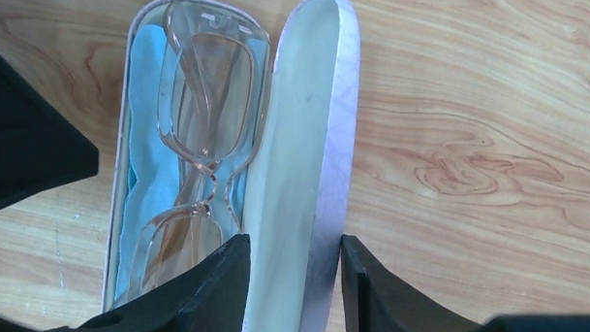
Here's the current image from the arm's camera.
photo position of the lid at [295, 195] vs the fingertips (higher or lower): higher
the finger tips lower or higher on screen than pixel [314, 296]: higher
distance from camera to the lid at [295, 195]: 6 inches
